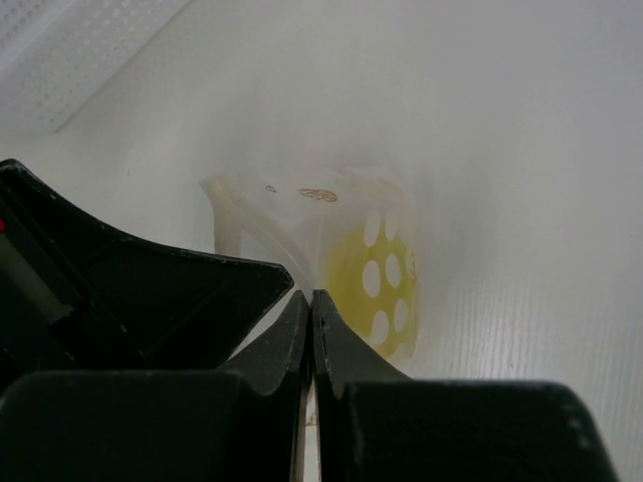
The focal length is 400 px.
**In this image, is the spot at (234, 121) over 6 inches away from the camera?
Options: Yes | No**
Yes

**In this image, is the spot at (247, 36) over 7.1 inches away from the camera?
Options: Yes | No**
Yes

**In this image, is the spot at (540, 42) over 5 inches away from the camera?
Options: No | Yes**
Yes

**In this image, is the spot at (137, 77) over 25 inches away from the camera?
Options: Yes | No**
No

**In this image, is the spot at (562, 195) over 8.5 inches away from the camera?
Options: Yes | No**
Yes

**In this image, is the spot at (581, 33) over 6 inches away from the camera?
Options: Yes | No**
Yes

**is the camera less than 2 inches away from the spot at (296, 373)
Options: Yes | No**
No

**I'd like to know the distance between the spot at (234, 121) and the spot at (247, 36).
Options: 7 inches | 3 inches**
3 inches

